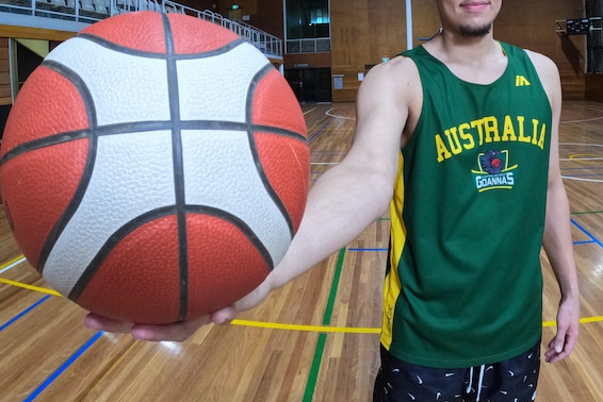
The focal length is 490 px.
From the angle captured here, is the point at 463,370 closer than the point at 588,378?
Yes

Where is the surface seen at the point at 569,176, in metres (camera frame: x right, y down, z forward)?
(3.37, -0.32, 6.01)

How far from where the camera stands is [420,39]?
16.4m

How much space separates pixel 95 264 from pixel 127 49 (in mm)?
325

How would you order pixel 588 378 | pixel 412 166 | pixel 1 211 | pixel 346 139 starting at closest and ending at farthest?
pixel 412 166
pixel 588 378
pixel 1 211
pixel 346 139

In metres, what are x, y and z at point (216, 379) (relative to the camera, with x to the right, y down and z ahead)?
(-0.39, 0.82, 2.34)

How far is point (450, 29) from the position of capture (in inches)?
45.4

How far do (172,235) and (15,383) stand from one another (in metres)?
2.16

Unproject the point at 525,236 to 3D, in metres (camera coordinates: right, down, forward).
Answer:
(0.55, 0.09, 1.19)

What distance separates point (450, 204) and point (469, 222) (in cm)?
6

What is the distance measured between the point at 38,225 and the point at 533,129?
3.48ft

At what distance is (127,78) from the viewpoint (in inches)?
27.9

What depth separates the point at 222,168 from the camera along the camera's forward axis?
727mm

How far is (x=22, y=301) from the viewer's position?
3240 mm

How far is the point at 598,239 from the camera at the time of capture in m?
3.84

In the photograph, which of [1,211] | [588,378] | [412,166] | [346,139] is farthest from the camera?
[346,139]

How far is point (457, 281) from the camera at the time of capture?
1153 millimetres

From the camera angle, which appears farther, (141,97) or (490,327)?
(490,327)

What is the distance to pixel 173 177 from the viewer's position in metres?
0.70

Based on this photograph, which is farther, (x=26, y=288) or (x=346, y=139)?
(x=346, y=139)

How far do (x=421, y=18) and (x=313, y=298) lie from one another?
1554cm

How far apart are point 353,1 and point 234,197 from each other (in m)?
17.6

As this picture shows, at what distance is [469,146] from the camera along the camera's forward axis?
1119mm
